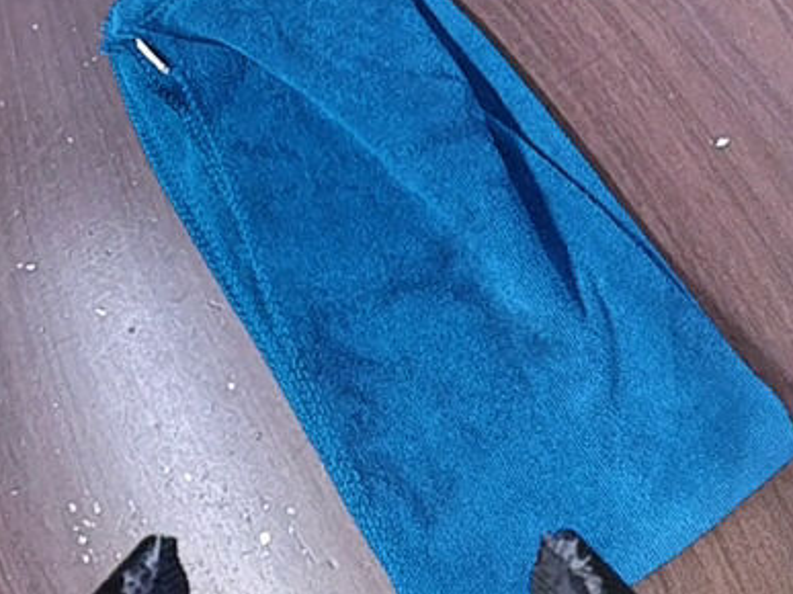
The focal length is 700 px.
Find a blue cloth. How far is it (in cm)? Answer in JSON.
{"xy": [498, 371], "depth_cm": 23.0}
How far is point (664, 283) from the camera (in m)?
0.220
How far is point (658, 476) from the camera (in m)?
0.199
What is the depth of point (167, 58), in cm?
28.6
